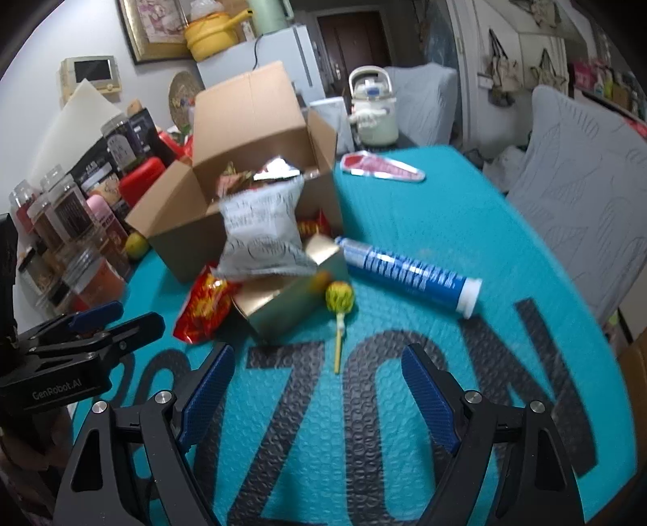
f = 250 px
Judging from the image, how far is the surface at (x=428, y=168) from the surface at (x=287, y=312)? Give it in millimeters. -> Around 326 millimeters
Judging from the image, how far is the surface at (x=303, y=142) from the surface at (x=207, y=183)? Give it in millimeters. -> Around 202 millimeters
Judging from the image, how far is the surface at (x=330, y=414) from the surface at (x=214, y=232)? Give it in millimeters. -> Around 212 millimeters
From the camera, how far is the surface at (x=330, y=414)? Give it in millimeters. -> Around 159 millimeters
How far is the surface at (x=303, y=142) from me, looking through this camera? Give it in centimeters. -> Around 40.9 centimeters
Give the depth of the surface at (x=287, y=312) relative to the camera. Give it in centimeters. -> Around 20.4 centimeters
